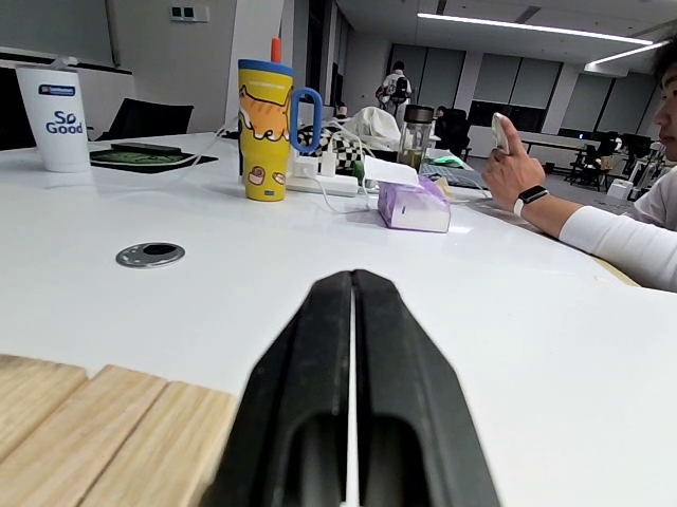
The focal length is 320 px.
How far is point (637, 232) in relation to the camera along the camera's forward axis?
0.445 meters

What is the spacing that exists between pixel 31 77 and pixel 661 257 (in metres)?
0.961

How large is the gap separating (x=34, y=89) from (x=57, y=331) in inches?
21.26

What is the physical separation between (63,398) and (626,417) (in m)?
0.297

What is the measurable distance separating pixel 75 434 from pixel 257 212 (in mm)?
388

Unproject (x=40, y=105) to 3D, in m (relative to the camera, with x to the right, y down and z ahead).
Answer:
(-0.492, -0.263, 0.511)

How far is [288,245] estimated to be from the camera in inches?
14.91

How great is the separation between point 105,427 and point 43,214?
37.5 centimetres

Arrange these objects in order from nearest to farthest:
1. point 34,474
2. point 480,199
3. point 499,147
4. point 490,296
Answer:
point 34,474 < point 490,296 < point 499,147 < point 480,199

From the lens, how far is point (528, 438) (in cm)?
17.1

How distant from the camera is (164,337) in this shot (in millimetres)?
210

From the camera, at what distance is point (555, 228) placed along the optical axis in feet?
1.700

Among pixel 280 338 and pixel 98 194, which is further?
pixel 98 194

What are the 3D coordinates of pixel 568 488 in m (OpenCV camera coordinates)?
(0.104, 0.103, 0.148)

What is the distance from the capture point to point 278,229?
425 mm

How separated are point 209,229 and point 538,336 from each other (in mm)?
365

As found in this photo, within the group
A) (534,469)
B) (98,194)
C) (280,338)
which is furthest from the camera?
(98,194)

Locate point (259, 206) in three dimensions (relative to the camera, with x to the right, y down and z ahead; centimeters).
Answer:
(-13.8, -9.9, 51.9)

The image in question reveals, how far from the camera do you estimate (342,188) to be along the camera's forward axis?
25.41 inches

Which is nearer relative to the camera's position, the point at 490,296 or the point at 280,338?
the point at 280,338

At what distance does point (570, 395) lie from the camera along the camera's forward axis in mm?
205

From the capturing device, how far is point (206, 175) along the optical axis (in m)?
0.665
